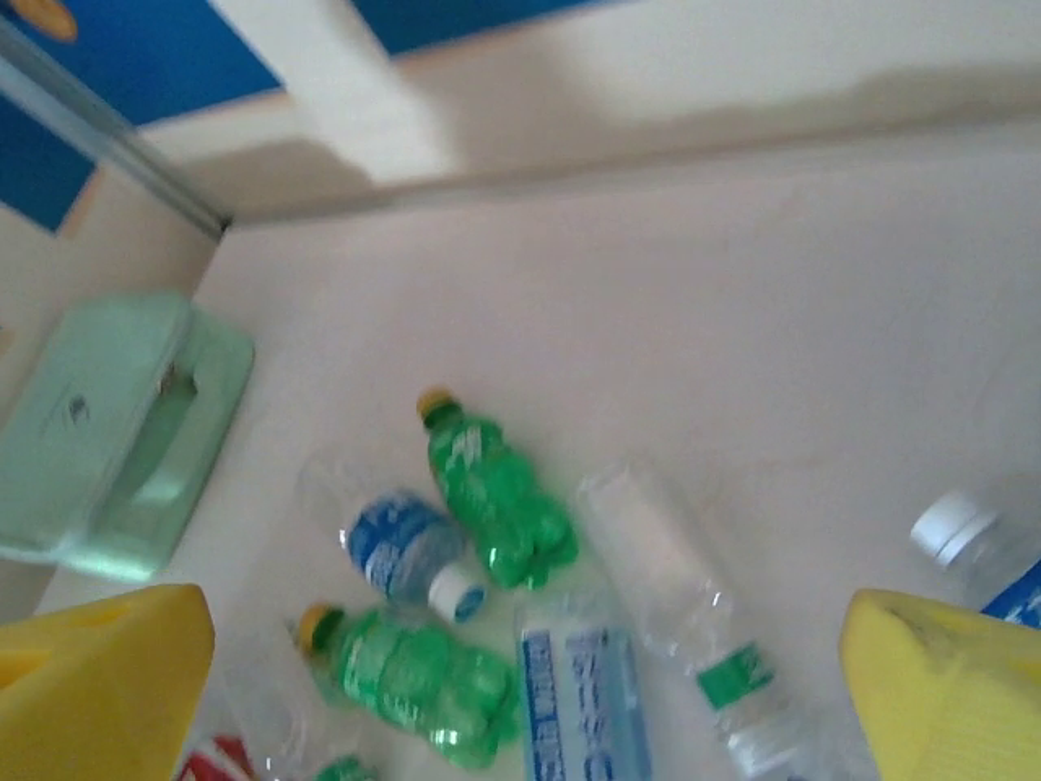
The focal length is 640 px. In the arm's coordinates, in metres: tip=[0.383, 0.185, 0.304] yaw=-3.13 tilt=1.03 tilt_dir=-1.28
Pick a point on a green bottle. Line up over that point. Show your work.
Green bottle: at (495, 490)
Where the gripper would land: (753, 703)
Offset right in the image ≈ -0.129 m
Offset up in the image ≈ 0.117 m
Image right, in the arm's axes = (cos(yaw), sin(yaw)) = (cos(-3.13), sin(-3.13)) = (-1.000, -0.012)
Image up, in the arm's axes = (-sin(yaw), cos(yaw)) = (0.012, -1.000)
Move = offset right × image right + offset up × image up = -0.129 × (-1.000, -0.012) + 0.117 × (0.012, -1.000) = (0.130, -0.115) m
Target = tip + move = (0.383, 0.185) + (0.130, -0.115) = (0.513, 0.070) m
Distance to move = √(0.130² + (-0.115)²) = 0.174 m
Already lined up (within 0.02 m)? 0.174 ≥ 0.02, so no
